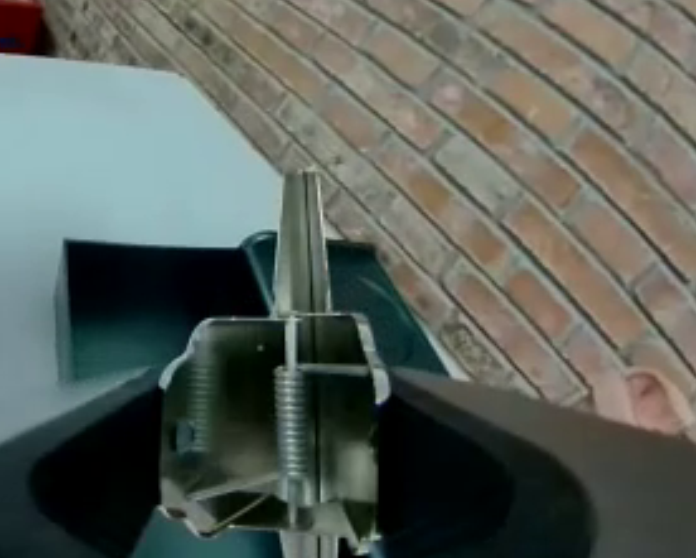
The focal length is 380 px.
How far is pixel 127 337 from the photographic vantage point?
23.9 centimetres

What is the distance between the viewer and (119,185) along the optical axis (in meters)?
0.317

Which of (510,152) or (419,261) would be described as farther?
(419,261)

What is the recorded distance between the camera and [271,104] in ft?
1.963

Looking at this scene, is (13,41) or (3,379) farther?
(13,41)

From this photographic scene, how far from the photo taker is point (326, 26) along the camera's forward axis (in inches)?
20.16

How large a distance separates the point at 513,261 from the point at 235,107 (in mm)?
529

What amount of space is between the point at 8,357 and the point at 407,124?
1.703 ft

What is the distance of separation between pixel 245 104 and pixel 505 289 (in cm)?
52.0

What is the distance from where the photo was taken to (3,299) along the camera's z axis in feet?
0.633

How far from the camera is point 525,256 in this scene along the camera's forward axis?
50.7 centimetres

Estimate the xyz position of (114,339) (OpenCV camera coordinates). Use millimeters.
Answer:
(-153, 48, 232)

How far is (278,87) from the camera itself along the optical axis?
1.906 ft

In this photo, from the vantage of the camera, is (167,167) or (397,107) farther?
(397,107)

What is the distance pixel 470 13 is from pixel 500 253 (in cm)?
32.2

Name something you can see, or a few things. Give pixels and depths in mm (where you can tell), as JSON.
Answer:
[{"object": "clamp", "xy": [281, 425]}, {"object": "container", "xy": [150, 294], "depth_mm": 245}]

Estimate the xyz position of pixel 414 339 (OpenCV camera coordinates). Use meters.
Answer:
(0.055, 0.050, 0.325)

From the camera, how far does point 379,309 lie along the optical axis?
0.325m
